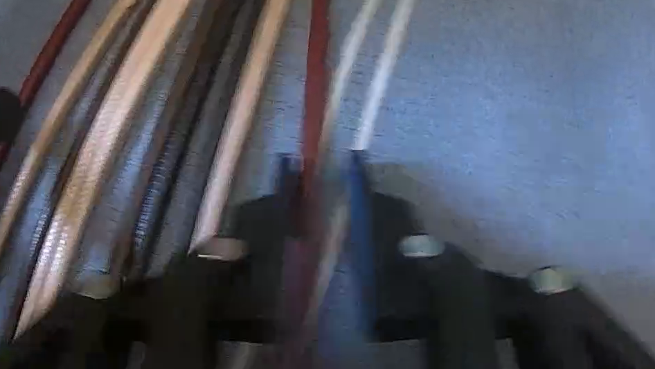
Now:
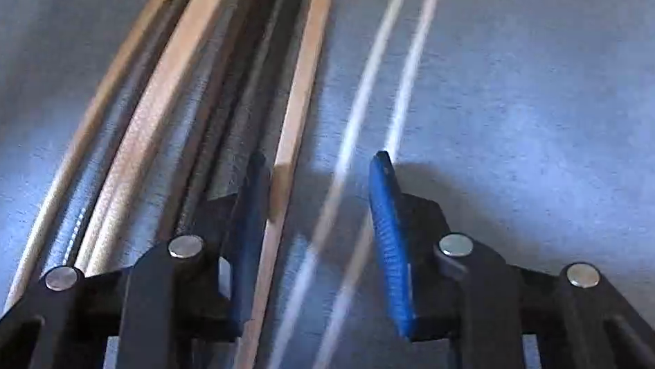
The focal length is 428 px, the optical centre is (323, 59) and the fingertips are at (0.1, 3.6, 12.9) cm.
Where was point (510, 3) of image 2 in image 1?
[485, 21]
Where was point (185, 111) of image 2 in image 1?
[145, 123]
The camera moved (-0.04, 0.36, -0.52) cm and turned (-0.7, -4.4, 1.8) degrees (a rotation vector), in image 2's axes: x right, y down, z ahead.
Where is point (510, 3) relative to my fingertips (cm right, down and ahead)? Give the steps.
Same point in image 1: (485, 21)
Lens distortion: too large to triangulate
Estimated depth ≈ 15.0 cm
Right of the camera ≈ 7.1 cm
Down from the camera ≈ -2.1 cm
From the fingertips = (right, down, depth) - fingertips = (7.1, -2.1, 15.0) - (0.1, 3.6, 12.9) = (7.0, -5.7, 2.1) cm
Would closing now pinch that exact spot? no
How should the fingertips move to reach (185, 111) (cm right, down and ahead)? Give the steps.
Same point in image 1: (145, 123)
Lens distortion: too large to triangulate
Estimated depth ≈ 15.0 cm
Right of the camera ≈ -5.0 cm
Down from the camera ≈ 1.9 cm
From the fingertips = (right, down, depth) - fingertips = (-5.0, 1.9, 15.0) - (0.1, 3.6, 12.9) = (-5.1, -1.7, 2.1) cm
Would closing now pinch that exact spot? no
